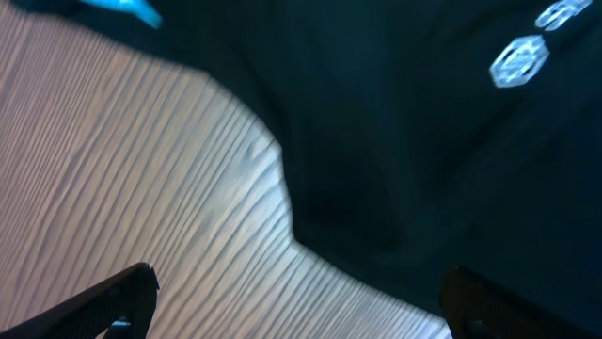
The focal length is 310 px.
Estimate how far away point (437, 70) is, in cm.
17.1
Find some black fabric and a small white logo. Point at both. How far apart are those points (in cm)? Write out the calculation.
Black fabric: pixel (444, 165), depth ≈ 17.8 cm
Small white logo: pixel (517, 65), depth ≈ 16.0 cm
Gap in the image plane ≈ 6.1 cm
Depth gap = 17.8 - 16.0 = 1.8 cm
Distance = sqrt(gap in the image plane^2 + depth gap^2) = sqrt(6.1^2 + 1.8^2) = 6.4 cm
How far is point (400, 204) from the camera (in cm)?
18.6
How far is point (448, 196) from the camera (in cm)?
18.0
